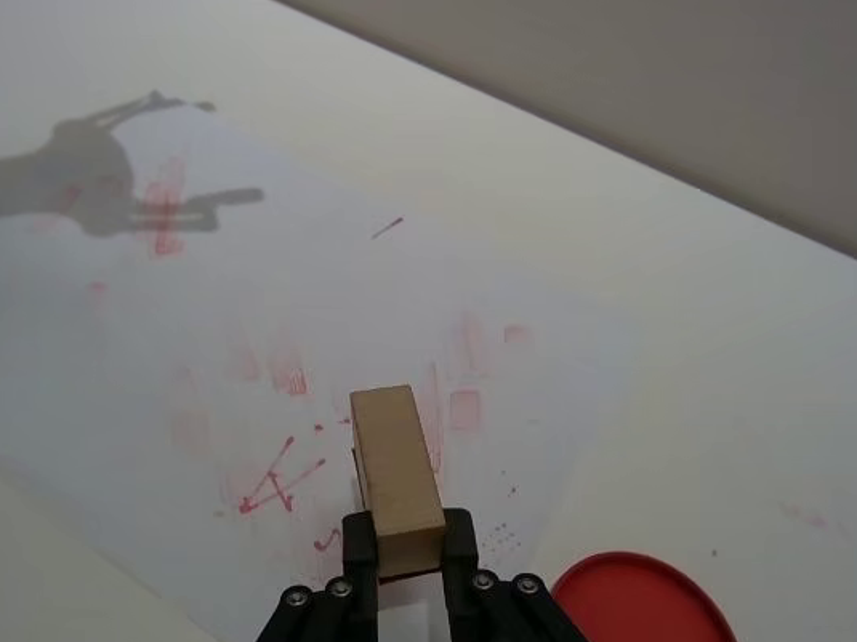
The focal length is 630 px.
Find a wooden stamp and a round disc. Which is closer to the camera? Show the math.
Wooden stamp: at (396, 465), depth ≈ 16.7 cm
Round disc: at (657, 633), depth ≈ 20.1 cm
Depths: 16.7 < 20.1
Closer to the camera: wooden stamp
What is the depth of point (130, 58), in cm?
35.9
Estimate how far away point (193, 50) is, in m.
0.370
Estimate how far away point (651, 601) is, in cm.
20.6
